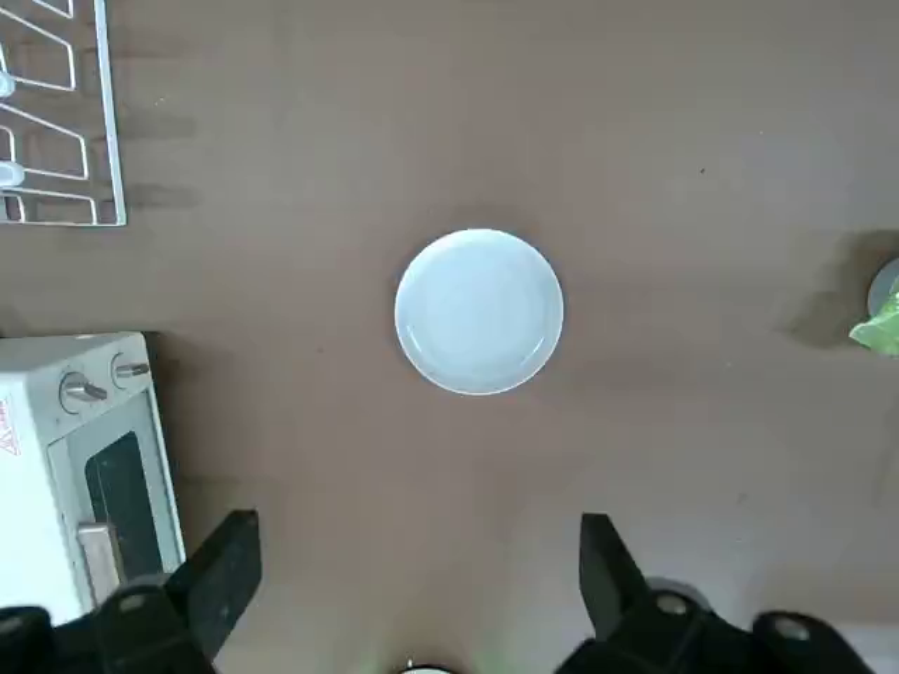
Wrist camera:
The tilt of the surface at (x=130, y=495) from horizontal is 87°.
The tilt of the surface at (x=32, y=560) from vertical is 89°.
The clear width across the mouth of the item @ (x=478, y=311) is 0.165 m.
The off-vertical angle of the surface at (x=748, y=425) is 90°.
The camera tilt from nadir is 12°.
